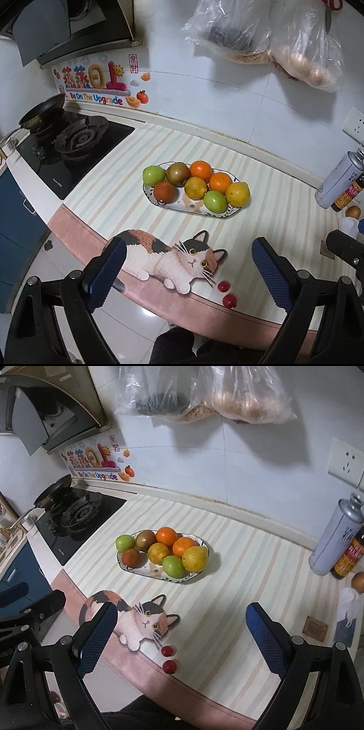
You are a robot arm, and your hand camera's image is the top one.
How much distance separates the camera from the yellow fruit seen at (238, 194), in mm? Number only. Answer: 394
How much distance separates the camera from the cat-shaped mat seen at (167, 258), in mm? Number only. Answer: 371
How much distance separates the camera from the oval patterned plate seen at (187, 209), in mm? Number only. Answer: 438
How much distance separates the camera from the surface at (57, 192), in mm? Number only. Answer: 474
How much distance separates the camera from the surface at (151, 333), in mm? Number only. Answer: 758
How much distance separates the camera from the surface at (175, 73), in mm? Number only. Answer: 493
